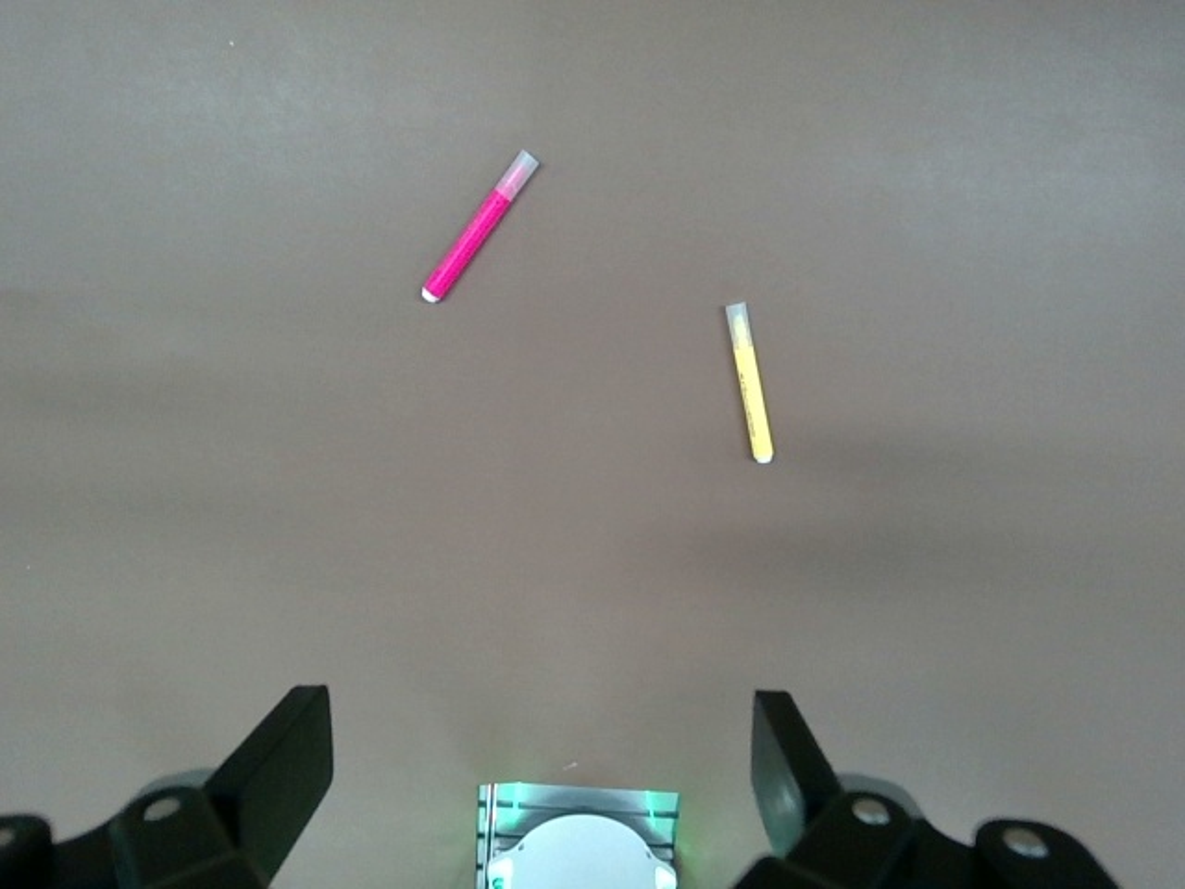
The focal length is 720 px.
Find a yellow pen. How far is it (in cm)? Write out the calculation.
Pixel: (748, 386)
Endpoints: (734, 305), (765, 463)
Size in the image = sqrt((765 - 734)^2 + (463 - 305)^2) = 161 px
True size: about 13.2 cm
Distance from the camera = focal length * true size / size in the image = 720 * 13.2 / 161 = 59.0 cm
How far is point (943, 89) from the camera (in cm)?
52.4
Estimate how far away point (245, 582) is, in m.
0.63
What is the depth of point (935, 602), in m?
0.64
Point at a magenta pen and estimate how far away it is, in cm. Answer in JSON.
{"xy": [478, 226], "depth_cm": 53.9}
